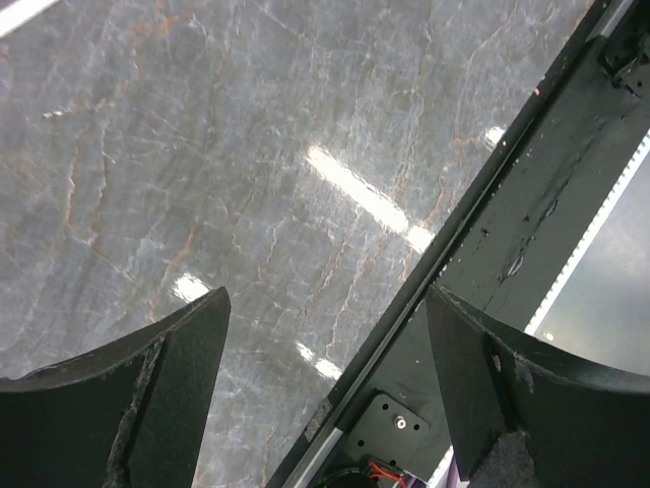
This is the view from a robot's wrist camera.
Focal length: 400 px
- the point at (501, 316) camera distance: 0.405 m
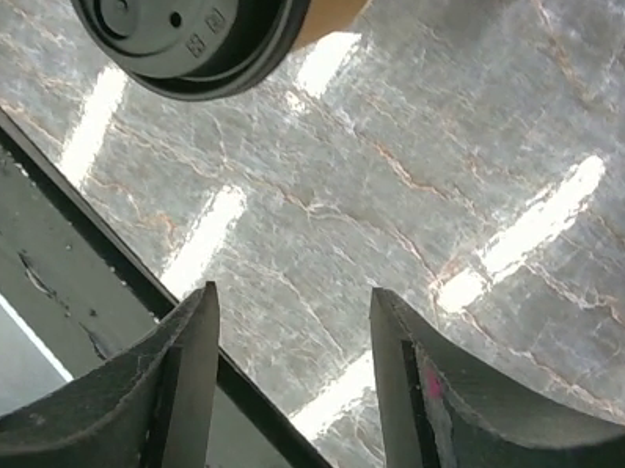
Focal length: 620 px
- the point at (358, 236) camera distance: 0.293 m
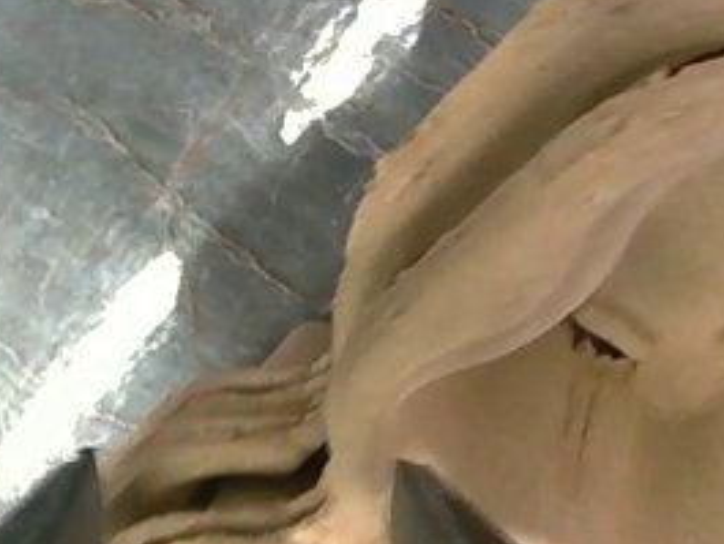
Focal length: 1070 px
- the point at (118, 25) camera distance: 0.213 m
